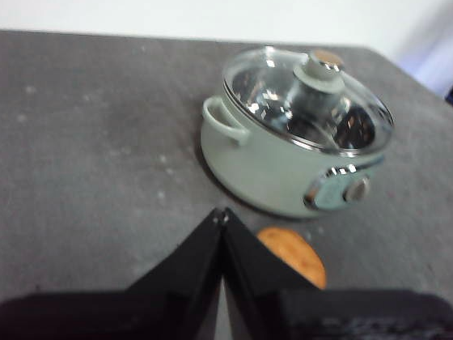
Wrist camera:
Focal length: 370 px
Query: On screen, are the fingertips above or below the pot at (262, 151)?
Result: Below.
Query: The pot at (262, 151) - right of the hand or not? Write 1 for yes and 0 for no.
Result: 1
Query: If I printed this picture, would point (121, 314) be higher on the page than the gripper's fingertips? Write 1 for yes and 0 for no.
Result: 0.
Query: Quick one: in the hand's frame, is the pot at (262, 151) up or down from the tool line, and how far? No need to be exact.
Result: 82 millimeters down.
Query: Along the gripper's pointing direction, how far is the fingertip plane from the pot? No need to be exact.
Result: 278 millimeters.
